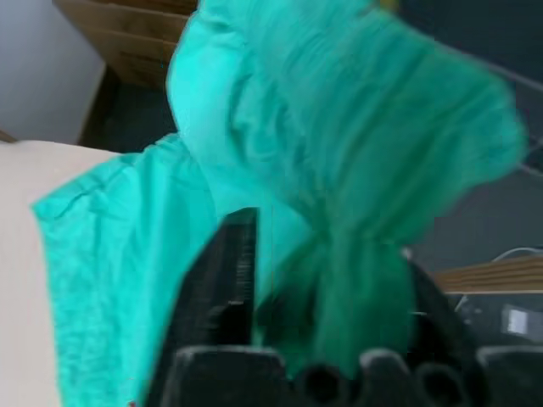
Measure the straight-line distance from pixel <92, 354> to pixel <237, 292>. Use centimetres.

23.2

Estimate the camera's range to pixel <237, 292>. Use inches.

2.7

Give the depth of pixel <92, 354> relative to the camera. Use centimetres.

24.4

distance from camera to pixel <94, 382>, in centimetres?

23.9

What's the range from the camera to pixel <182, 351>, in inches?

2.5

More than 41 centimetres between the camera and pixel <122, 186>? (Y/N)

N

